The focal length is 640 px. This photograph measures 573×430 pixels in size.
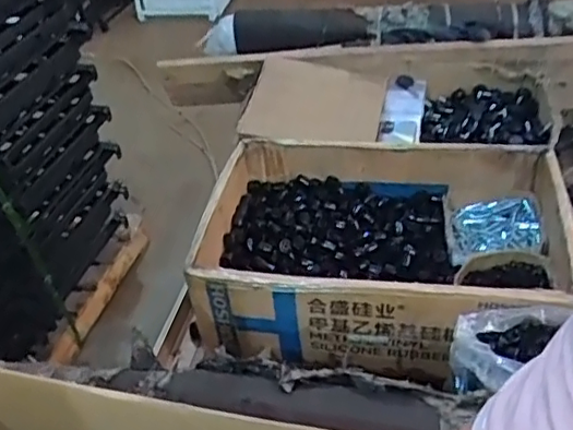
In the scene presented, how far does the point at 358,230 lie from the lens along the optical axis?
1080 millimetres

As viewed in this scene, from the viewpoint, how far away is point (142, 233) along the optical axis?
7.225ft

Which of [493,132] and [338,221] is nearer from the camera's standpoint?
[338,221]

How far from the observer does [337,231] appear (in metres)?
1.07

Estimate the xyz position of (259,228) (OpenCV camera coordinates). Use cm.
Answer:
(-4.6, 2.3, 108.8)

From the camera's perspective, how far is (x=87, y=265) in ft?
6.85

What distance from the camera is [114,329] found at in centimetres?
202.6

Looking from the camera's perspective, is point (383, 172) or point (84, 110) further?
point (84, 110)

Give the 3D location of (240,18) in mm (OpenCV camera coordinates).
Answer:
(-131, -563, 1838)

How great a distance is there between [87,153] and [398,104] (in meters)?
1.13

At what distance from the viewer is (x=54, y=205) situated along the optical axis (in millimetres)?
2193

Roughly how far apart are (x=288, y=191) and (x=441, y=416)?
0.58 metres

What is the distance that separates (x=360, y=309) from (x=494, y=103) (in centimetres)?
62.0

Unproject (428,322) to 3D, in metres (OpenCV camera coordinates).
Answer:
(0.182, 0.138, 0.829)

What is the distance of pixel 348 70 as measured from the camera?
1435mm

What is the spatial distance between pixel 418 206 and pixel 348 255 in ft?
0.55

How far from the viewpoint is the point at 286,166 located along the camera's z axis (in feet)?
3.88

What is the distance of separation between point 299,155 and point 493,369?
22.13 inches

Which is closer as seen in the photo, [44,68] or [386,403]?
[386,403]

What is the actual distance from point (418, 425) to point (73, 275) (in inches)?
64.77

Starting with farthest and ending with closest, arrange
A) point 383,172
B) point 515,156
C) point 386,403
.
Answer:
point 383,172
point 515,156
point 386,403

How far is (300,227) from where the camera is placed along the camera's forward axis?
108.4cm

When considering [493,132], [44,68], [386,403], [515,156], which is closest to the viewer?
[386,403]
